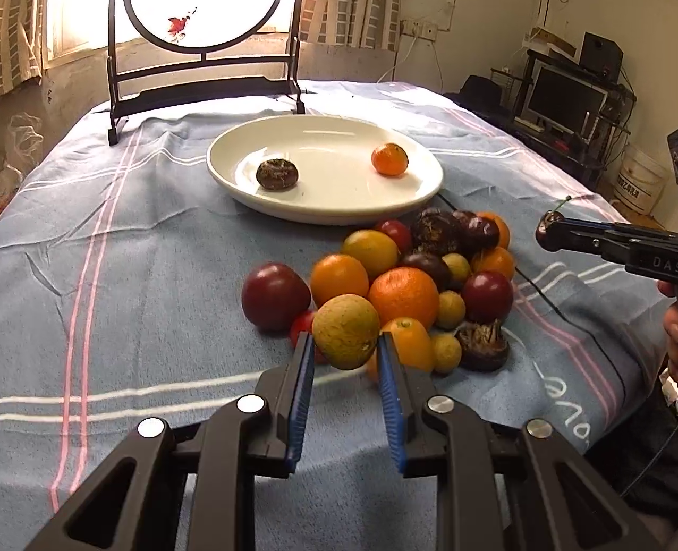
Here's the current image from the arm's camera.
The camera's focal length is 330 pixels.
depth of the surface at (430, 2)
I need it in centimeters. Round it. I'd say 106 cm.
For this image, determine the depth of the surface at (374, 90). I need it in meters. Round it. Estimated at 0.77 m.
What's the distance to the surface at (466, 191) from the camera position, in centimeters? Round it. 37 cm, roughly.
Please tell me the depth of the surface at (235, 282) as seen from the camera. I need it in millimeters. Depth: 226 mm.
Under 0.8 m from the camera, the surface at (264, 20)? Yep
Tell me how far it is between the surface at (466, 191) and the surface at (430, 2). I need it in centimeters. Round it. About 136 cm.
